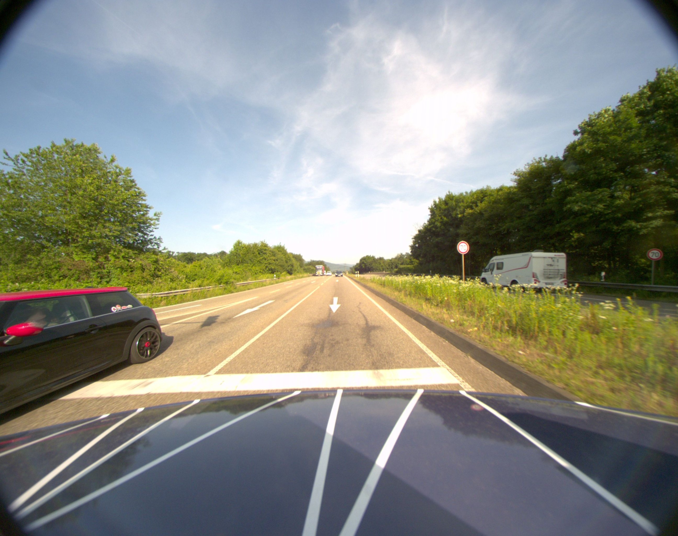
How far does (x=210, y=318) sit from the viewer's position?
377 inches

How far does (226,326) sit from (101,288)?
41.0ft

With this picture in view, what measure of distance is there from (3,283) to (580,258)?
29.1 meters

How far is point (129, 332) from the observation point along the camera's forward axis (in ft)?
13.1

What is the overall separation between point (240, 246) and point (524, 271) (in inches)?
2007

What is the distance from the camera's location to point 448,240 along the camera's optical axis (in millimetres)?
37891

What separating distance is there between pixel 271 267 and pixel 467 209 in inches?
1378

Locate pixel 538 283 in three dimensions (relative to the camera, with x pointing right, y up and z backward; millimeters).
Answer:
(11852, -784, -14271)

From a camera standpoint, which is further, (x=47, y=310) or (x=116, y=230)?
(x=116, y=230)

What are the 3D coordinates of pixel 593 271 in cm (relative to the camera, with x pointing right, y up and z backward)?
(2194, -5, -2063)

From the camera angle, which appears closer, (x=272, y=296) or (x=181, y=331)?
(x=181, y=331)

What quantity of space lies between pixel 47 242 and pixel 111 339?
766 inches

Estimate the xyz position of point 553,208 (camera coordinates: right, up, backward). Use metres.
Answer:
(17.15, 4.96, -19.19)

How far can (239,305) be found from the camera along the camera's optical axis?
13130 mm

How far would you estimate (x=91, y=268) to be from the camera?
14.4 m

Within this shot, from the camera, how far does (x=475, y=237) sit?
95.8 ft

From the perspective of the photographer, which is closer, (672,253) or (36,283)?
(36,283)

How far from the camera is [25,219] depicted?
12.9 metres

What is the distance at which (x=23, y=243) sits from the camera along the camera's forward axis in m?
13.8

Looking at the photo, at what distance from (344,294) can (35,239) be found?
63.2ft

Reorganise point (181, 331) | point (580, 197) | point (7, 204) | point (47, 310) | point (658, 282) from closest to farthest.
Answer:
point (47, 310)
point (181, 331)
point (7, 204)
point (658, 282)
point (580, 197)

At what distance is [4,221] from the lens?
1269cm

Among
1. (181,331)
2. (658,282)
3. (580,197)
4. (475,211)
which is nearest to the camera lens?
(181,331)
